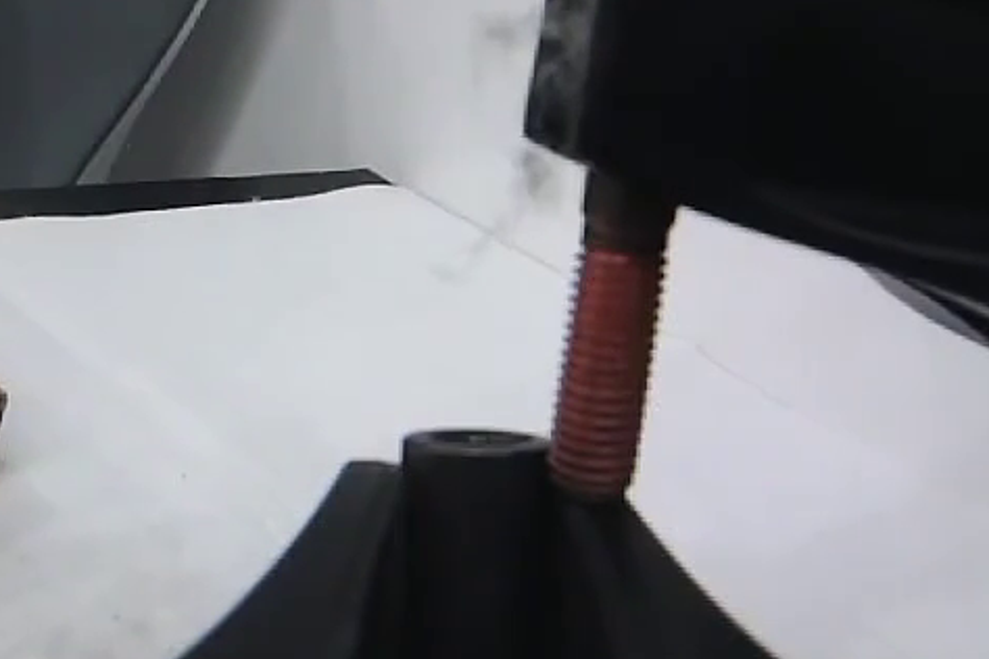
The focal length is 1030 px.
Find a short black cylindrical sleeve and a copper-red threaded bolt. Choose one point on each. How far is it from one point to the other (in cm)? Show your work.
Short black cylindrical sleeve: pixel (472, 612), depth ≈ 10.4 cm
Copper-red threaded bolt: pixel (606, 376), depth ≈ 10.0 cm
Offset across the image ≈ 2.7 cm
Depth offset = 10.4 − 10.0 = 0.4 cm
Total distance = √(offset across the image² + depth offset²) = √(2.7² + 0.4²) = 2.7 cm
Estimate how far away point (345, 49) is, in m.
0.87
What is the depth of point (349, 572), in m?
0.09
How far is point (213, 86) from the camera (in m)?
0.98
